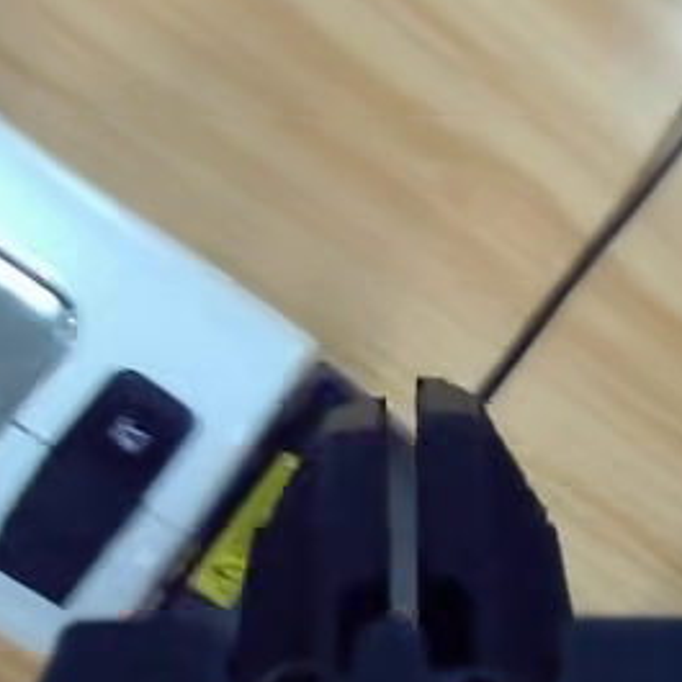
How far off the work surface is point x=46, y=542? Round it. 22 cm
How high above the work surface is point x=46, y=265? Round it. 21 cm
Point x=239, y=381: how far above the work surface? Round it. 21 cm
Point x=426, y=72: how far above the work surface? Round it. 0 cm
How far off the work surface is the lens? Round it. 38 cm
